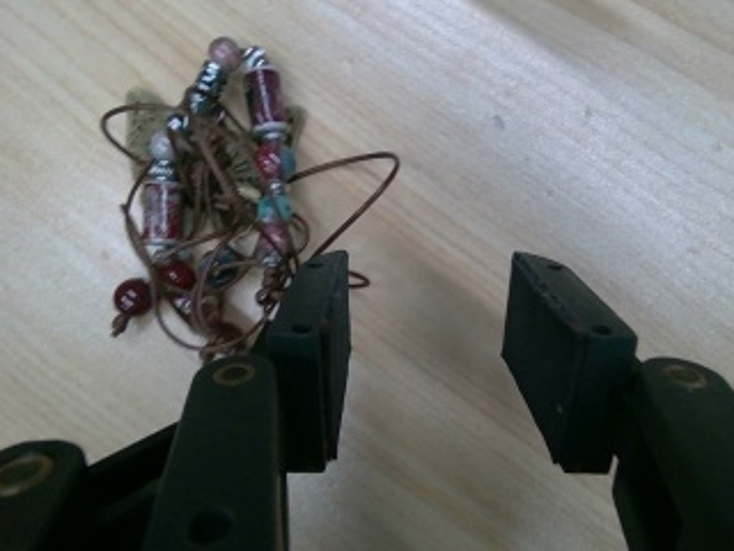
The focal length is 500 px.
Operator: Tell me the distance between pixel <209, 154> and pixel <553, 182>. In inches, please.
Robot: 3
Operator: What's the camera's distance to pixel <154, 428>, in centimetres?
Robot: 13
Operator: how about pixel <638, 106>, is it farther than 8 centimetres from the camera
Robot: yes
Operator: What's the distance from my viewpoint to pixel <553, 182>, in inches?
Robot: 5
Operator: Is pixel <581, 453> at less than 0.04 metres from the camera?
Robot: no
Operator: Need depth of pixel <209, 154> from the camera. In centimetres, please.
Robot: 12
